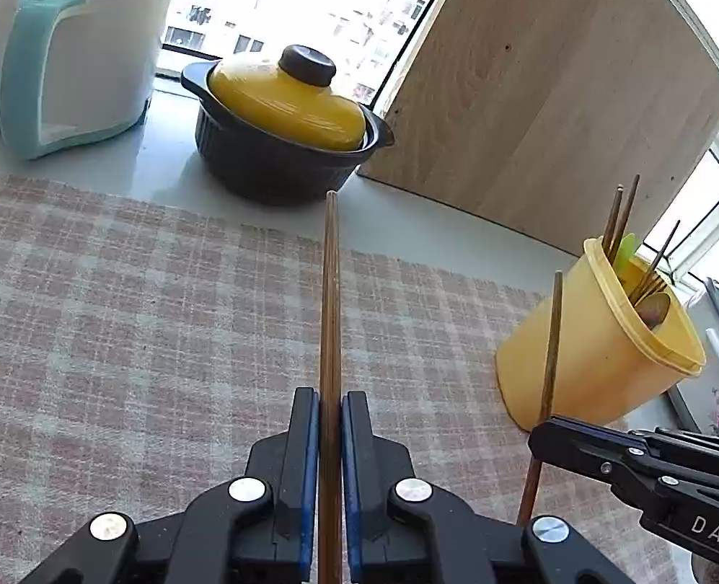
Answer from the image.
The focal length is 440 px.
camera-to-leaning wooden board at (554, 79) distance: 440 millimeters.
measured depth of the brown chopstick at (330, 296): 148 millimeters.
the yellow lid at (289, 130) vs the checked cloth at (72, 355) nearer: The checked cloth.
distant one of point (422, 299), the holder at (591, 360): Point (422, 299).
